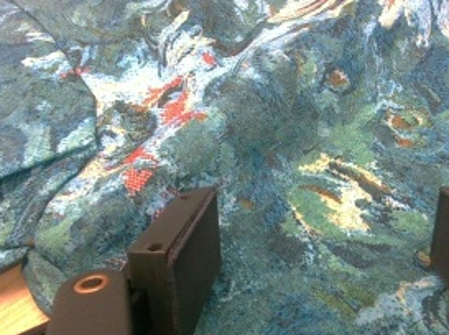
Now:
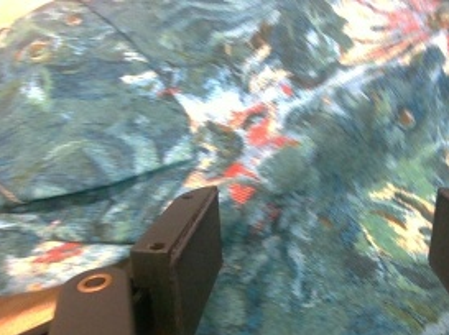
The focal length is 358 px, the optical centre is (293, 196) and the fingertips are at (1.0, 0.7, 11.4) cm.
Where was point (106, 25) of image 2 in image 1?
[8, 5]
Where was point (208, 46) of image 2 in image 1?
[124, 20]
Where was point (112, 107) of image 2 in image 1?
[11, 94]
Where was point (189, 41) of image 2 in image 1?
[104, 16]
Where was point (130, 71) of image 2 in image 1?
[32, 53]
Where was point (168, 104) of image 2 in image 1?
[72, 85]
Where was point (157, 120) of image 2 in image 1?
[59, 105]
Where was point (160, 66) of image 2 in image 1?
[68, 45]
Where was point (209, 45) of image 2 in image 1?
[125, 18]
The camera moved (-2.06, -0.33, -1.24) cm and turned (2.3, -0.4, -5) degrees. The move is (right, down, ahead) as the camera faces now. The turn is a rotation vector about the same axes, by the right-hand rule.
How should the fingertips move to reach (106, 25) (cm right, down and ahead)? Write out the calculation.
Same point in image 1: (8, 5)
Lens distortion: small
With the camera's turn undone = (8, 5) rotated by (-2.3, 0.4, 5) degrees = (35, 1)
Disparity in x = 35 - 106 = -71 px
Pixels from centre = 35 - 293 = -258 px
Depth = (focal length * move right - pixels from centre * move ahead) / disparity = (358 * (-2.06) - (-258) * (-1.24)) / (-71) = (-737.48 - 319.92) / (-71) = -1057.4 / (-71) = 14.9 cm
Right of the camera = (x - centre x) * depth / focal length = (106 - 293) * 14.9 / 358 = -7.8 cm
Down from the camera = (y - centre y) * depth / focal length = (25 - 196) * 14.9 / 358 = -7.1 cm
Offset = (right, down, depth) - fingertips = (-7.8, -7.1, 14.9) - (1.0, 0.7, 11.4) = (-8.8, -7.8, 3.5) cm
Would closing now pinch that exact spot? no
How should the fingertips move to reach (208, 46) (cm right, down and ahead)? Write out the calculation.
Same point in image 1: (124, 20)
Lens distortion: small
With the camera's turn undone = (124, 20) rotated by (-2.3, 0.4, 5) degrees = (145, 24)
Disparity in x = 145 - 208 = -63 px
Pixels from centre = 145 - 293 = -148 px
Depth = (focal length * move right - pixels from centre * move ahead) / disparity = (358 * (-2.06) - (-148) * (-1.24)) / (-63) = (-737.48 - 183.52) / (-63) = -921 / (-63) = 14.6 cm
Right of the camera = (x - centre x) * depth / focal length = (208 - 293) * 14.6 / 358 = -3.5 cm
Down from the camera = (y - centre y) * depth / focal length = (46 - 196) * 14.6 / 358 = -6.1 cm
Offset = (right, down, depth) - fingertips = (-3.5, -6.1, 14.6) - (1.0, 0.7, 11.4) = (-4.5, -6.8, 3.2) cm
Would closing now pinch that exact spot? no
